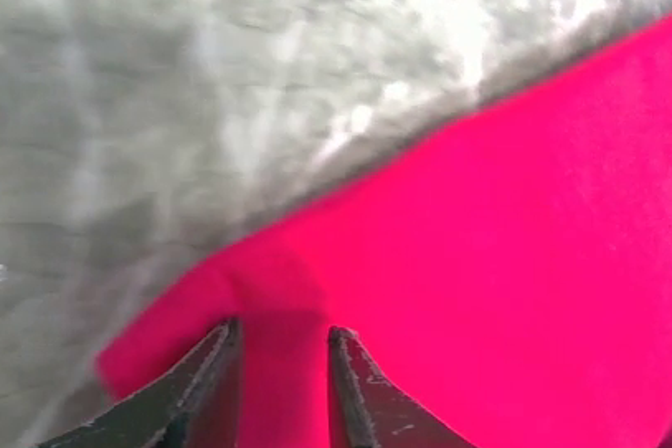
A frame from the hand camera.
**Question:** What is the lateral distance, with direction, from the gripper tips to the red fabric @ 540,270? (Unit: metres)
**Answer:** Right by 0.084 m

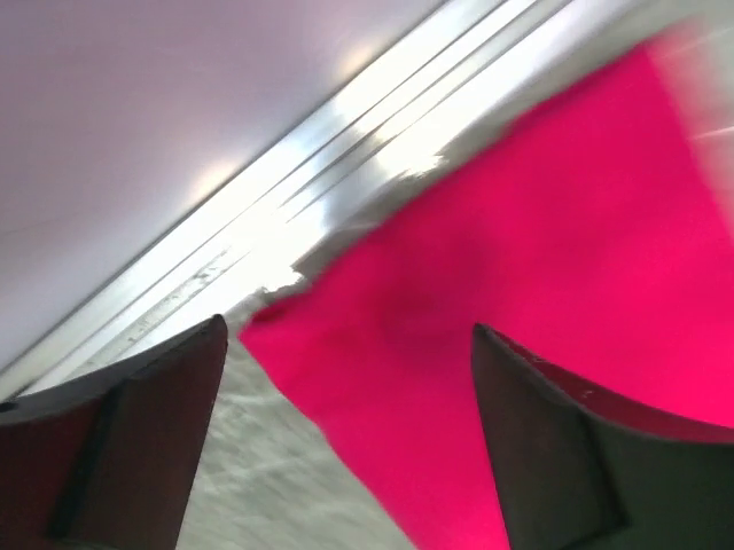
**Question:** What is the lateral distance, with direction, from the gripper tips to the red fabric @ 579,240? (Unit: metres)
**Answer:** Right by 0.118 m

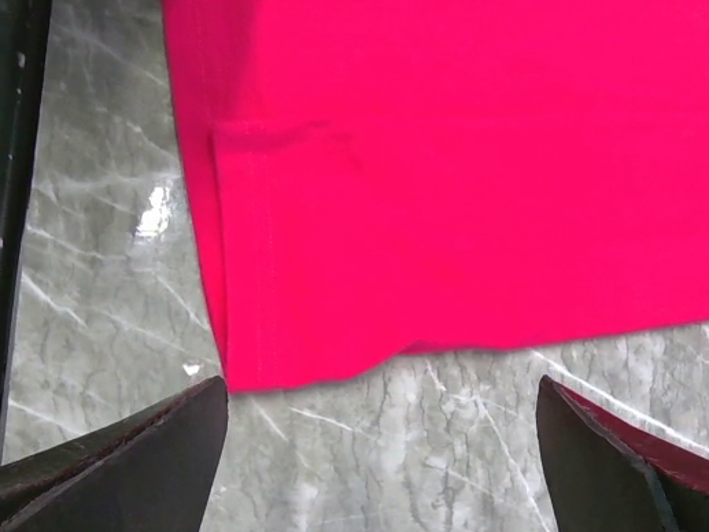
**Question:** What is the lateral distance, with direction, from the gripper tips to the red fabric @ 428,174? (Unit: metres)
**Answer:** Right by 0.020 m

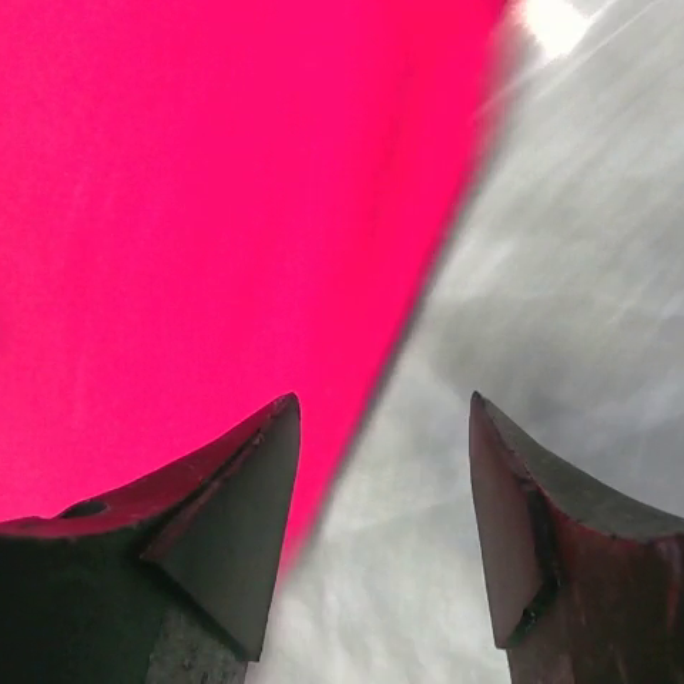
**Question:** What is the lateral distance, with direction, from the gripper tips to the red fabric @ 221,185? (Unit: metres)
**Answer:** Left by 0.055 m

